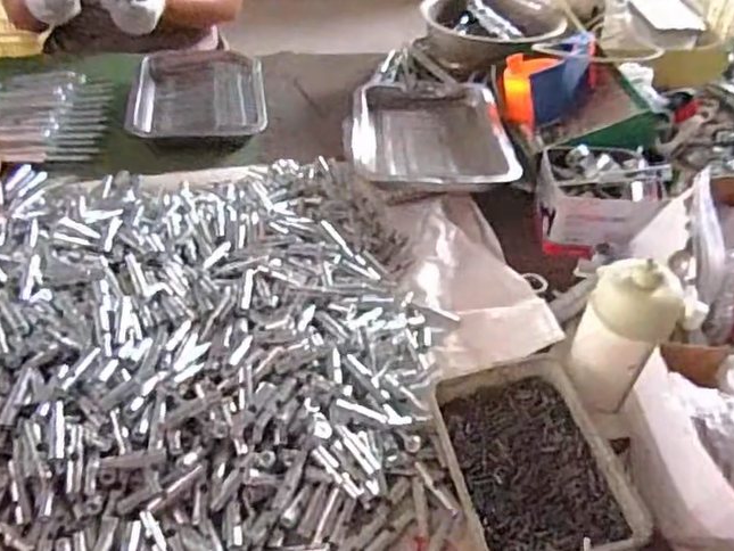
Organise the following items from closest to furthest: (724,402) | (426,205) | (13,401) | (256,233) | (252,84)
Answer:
1. (724,402)
2. (13,401)
3. (256,233)
4. (426,205)
5. (252,84)

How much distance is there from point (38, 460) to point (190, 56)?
73.5cm

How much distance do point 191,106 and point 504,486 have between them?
27.37 inches

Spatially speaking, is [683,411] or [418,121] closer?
[683,411]

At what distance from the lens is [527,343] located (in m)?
0.630

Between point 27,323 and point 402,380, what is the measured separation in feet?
1.106

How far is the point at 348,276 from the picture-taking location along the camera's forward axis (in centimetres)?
68.5

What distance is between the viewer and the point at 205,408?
54.9 cm

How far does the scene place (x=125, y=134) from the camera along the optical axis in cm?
90.6

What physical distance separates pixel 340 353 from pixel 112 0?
839 mm

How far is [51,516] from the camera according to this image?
49.8cm

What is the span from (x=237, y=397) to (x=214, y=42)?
1.058 meters

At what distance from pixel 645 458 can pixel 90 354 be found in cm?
47.4

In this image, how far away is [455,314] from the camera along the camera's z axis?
0.685 meters

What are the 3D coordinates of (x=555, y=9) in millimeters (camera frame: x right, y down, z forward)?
(295, -415, 1062)

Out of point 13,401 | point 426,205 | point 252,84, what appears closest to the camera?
point 13,401

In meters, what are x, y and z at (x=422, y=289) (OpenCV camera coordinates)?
(0.059, 0.015, 0.715)

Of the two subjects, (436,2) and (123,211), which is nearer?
(123,211)

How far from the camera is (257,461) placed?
51.4cm

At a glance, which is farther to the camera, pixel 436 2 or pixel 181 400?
pixel 436 2

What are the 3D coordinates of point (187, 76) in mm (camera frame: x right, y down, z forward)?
(-279, -307, 1026)

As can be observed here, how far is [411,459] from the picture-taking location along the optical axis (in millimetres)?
553

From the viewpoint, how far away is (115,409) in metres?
0.541
